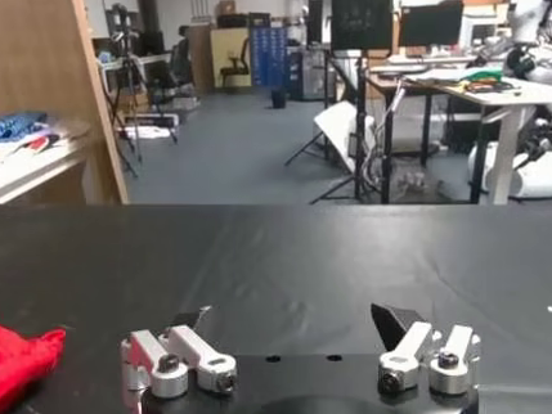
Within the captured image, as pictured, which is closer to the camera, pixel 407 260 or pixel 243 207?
pixel 407 260

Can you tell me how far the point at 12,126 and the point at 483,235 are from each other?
3.487 ft

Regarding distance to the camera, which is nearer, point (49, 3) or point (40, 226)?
point (40, 226)

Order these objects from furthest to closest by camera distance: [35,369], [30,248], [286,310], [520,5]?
[520,5]
[30,248]
[286,310]
[35,369]

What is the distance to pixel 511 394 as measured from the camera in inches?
12.24

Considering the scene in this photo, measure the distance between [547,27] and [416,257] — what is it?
8.403 feet

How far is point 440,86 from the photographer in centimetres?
172.6

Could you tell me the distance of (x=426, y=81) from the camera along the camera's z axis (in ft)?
6.05

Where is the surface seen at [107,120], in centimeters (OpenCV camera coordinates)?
(-43.8, -22.5, 110.1)

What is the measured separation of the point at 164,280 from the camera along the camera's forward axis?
0.48m

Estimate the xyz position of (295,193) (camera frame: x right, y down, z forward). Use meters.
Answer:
(0.132, -0.092, 2.935)

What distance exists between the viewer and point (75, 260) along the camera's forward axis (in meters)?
0.53

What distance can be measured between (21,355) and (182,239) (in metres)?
0.26

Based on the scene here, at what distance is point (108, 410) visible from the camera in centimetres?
31.5

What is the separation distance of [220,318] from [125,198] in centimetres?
87.4

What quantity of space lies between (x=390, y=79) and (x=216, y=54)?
5007 millimetres

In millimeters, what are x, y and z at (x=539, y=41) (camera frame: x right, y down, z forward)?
(1479, -926, 2379)

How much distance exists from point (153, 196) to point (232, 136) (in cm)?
165.2

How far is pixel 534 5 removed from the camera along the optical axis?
2305 millimetres

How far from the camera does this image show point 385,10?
1.97 metres

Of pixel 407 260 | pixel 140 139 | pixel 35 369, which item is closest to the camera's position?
pixel 35 369

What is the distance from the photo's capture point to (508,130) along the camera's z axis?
1543mm

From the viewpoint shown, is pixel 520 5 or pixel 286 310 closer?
pixel 286 310
